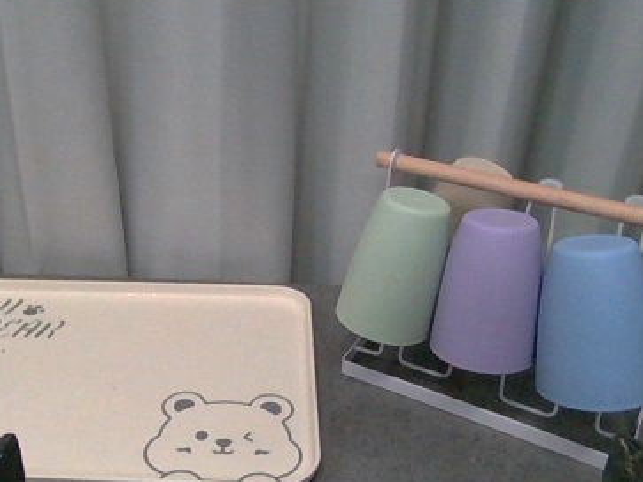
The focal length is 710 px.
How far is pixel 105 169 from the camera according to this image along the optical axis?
2.221 feet

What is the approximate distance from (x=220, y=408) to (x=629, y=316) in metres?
0.300

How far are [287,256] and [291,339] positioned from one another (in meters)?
0.128

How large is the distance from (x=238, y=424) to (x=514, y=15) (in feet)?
1.395

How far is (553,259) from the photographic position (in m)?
0.499

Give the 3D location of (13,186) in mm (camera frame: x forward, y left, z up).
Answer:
(698, 316, 56)

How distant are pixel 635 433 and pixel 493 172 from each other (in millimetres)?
229

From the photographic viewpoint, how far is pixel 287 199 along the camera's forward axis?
719mm

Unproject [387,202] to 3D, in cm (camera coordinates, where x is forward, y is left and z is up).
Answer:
(53.7, -4.7, 2.7)

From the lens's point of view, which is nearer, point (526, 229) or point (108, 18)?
point (526, 229)

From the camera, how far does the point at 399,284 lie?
538mm

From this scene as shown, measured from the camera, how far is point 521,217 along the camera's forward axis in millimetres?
518

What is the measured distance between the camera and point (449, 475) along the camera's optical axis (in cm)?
50.2

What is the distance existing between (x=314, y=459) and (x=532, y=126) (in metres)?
0.414

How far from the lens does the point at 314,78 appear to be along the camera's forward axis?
0.685 meters

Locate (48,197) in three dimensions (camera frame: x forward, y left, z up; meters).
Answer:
(0.683, 0.272, 0.044)

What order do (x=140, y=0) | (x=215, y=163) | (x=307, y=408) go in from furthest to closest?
(x=215, y=163), (x=140, y=0), (x=307, y=408)

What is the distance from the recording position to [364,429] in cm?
54.1

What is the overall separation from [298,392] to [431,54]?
1.118ft

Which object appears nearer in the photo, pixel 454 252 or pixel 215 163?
pixel 454 252

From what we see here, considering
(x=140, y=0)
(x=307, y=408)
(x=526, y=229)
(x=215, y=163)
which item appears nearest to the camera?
(x=526, y=229)

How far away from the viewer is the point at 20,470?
0.307ft
